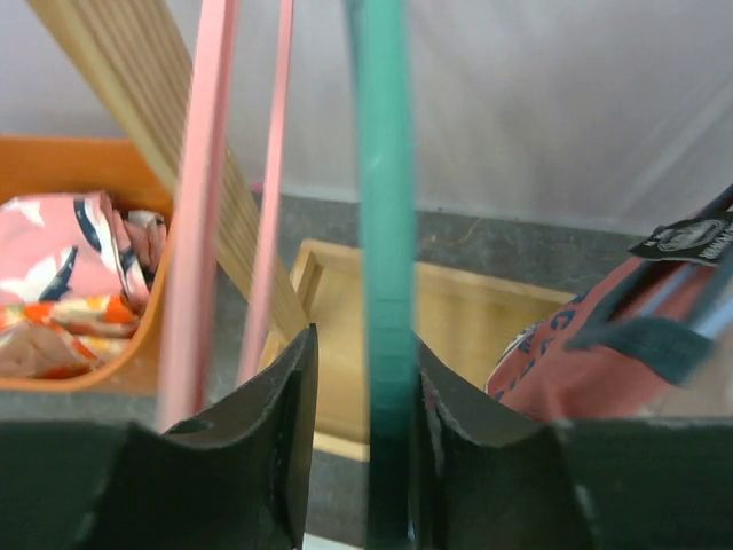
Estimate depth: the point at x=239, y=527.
about 7.1 centimeters

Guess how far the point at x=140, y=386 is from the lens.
about 49.0 centimeters

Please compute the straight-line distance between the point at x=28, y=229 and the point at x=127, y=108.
about 45.4 centimeters

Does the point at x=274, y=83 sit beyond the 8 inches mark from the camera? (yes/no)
yes

